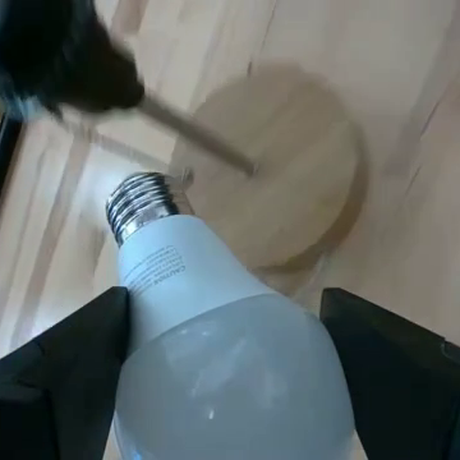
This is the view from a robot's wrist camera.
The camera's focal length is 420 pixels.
**Turned upside down by a half turn, would the image show the black socket at (38, 58) in its right half?**
yes

**If the image is covered over from the top downward, is the black socket at (38, 58) hidden before the white lightbulb at (217, 364)?**
yes

**Gripper yanks the black socket at (38, 58) sideways, camera view: which way does it go, right or left?**
right

**If the image is covered over from the top downward, is the white lightbulb at (217, 364) hidden before the black socket at (38, 58)?**
no

